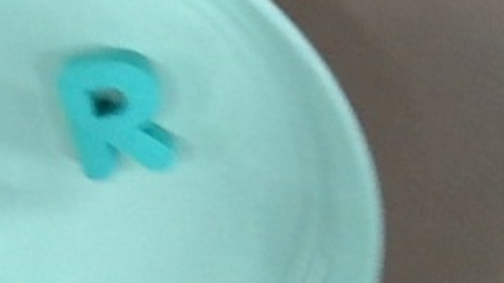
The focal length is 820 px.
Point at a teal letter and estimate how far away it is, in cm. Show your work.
Pixel: (110, 86)
Edges: (70, 125), (157, 103)
Size in pixels = √((157 − 70)² + (125 − 103)²) = 90 px
Actual size ≈ 2.4 cm
Distance = focal length × actual size ÷ size in pixels = 820 × 2.4 ÷ 90 = 21.9 cm
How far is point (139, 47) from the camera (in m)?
0.208
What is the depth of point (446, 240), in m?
0.235
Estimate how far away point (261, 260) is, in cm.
23.3
